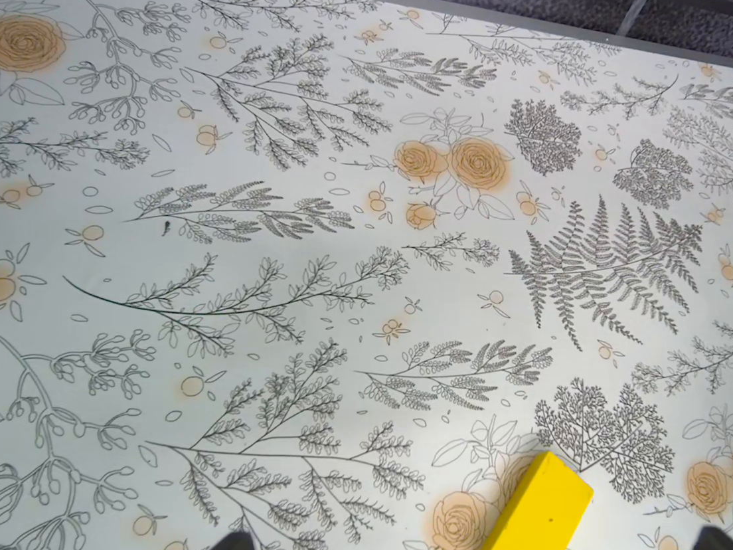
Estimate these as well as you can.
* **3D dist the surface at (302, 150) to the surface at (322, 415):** 0.15 m.
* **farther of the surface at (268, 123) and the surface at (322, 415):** The surface at (268, 123).
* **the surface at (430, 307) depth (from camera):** 0.25 m.
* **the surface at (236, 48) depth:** 0.31 m.
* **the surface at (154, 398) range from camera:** 0.23 m.
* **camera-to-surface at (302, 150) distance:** 0.29 m.
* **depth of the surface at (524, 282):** 0.26 m.
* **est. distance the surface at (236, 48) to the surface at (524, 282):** 0.23 m.
